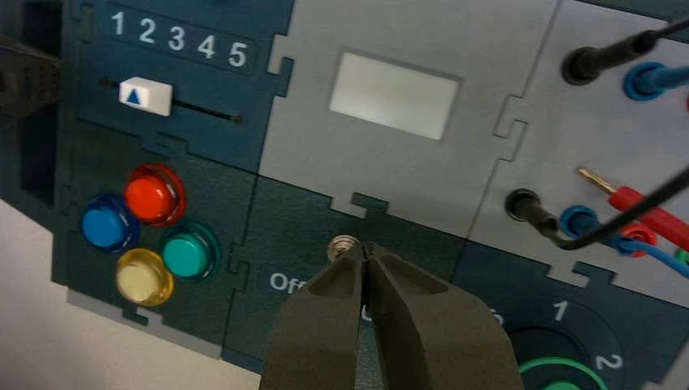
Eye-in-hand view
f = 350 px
need distance the surface at (73, 357) to the surface at (513, 149)
In cm, please.
The segment joining the surface at (73, 357) and the surface at (513, 149) has a length of 39.1 cm.
Answer this for the image: the surface at (513, 149) closer to the camera than the surface at (182, 180)? (Y/N)
Y.
i need the depth for the surface at (73, 357)
In cm, please.
The estimated depth of the surface at (73, 357) from the camera is 30.8 cm.
What distance separates the surface at (344, 67) from the camera, in cm?
The surface at (344, 67) has a depth from the camera of 14.6 cm.
